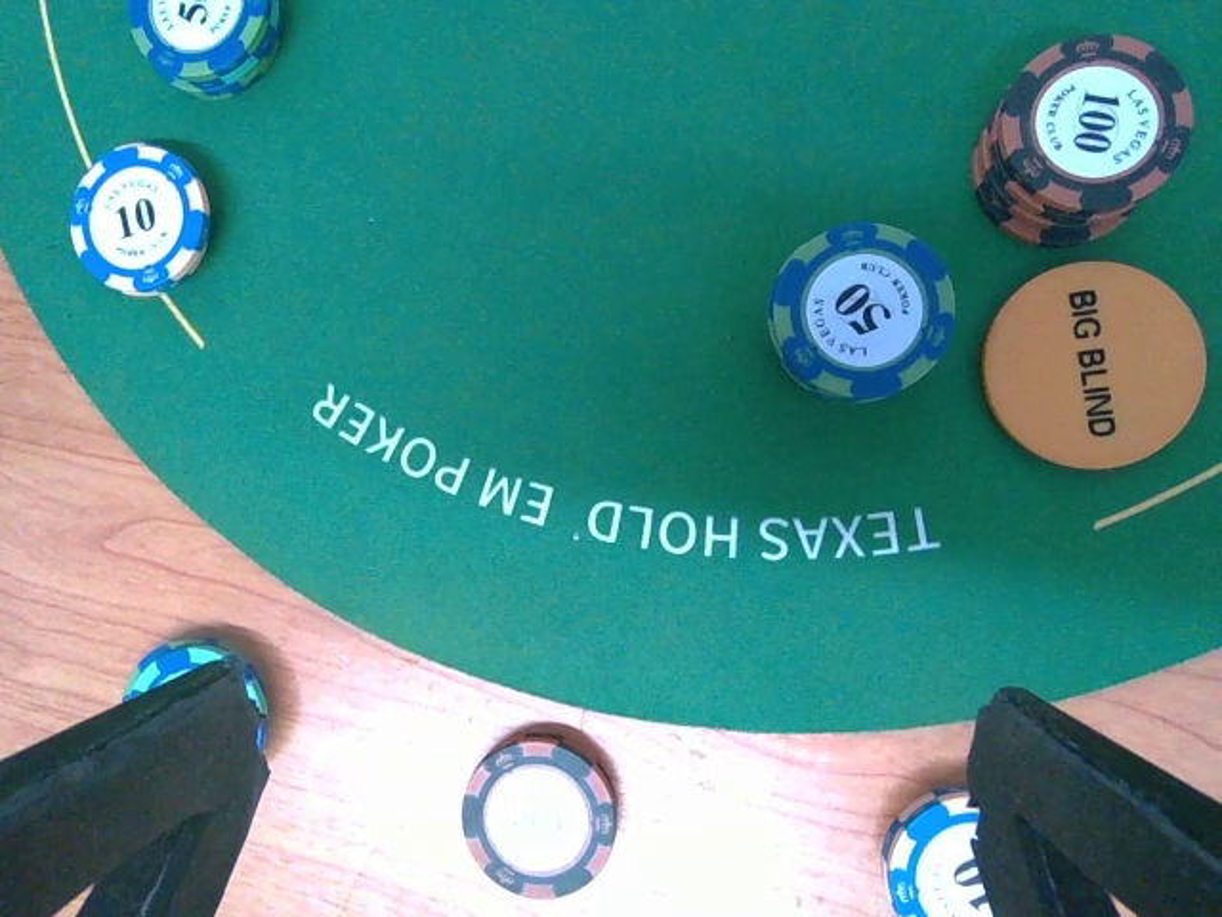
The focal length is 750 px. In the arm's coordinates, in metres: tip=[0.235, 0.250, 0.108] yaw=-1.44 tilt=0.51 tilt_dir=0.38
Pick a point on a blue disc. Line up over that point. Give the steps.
Blue disc: pixel (863, 297)
Spot straight below the gripper: (673, 607)
Offset right in the image ≈ 0.044 m
Offset up in the image ≈ 0.073 m
Image right, in the arm's axes = (cos(yaw), sin(yaw)) = (cos(-1.44), sin(-1.44)) = (0.130, -0.991)
Image up, in the arm's axes = (-sin(yaw), cos(yaw)) = (0.991, 0.130)
Move = offset right × image right + offset up × image up = 0.044 × (0.130, -0.991) + 0.073 × (0.991, 0.130) = (0.078, -0.034) m
Goal = tip + move = (0.235, 0.250) + (0.078, -0.034) = (0.313, 0.216) m
Distance to move = √(0.078² + (-0.034)²) = 0.085 m
Lined up before moving (within 0.02 m)? 0.085 ≥ 0.02, so no
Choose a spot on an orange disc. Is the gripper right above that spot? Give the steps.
Orange disc: pixel (1096, 348)
Spot straight below the gripper: (673, 607)
Offset right in the image ≈ 0.099 m
Offset up in the image ≈ 0.064 m
Image right, in the arm's axes = (cos(yaw), sin(yaw)) = (cos(-1.44), sin(-1.44)) = (0.130, -0.991)
Image up, in the arm's axes = (-sin(yaw), cos(yaw)) = (0.991, 0.130)
Move = offset right × image right + offset up × image up = 0.099 × (0.130, -0.991) + 0.064 × (0.991, 0.130) = (0.076, -0.090) m
Goal = tip + move = (0.235, 0.250) + (0.076, -0.090) = (0.311, 0.160) m
Distance to move = √(0.076² + (-0.090)²) = 0.118 m
Lined up (within 0.02 m)? 0.118 ≥ 0.02, so no
